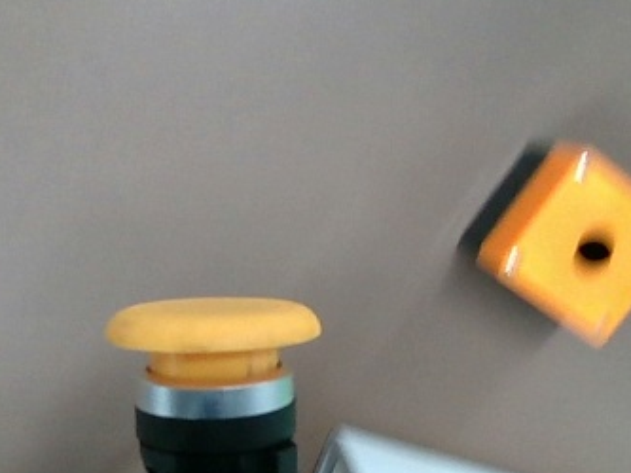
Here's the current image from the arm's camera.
Prompt: The spot at pixel 307,362 nearer to the lens than the button seen at 213,345? Answer yes or no.
Response: No

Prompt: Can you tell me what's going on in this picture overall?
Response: Against a plain grey-brown surface, there is a yellow mushroom-shaped button with a silver ring and a black body at the lower left. To the right is a blurry yellow-orange box with a dark hole in its face and a black base. The corner of a pale, silvery object shows at the bottom edge.

Prompt: Looking at this photo, what's the depth of the orange box seen at 584,243? Report lengths in centimeters.
Response: 39.5 cm

Prompt: what is distance of the spot at pixel 307,428 to the camera
Report lengths in centimeters.
Response: 45.4 cm

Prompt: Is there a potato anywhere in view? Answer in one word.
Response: No

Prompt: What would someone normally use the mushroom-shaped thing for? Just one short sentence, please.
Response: It looks like a push button, which is pressed to operate or stop a machine.

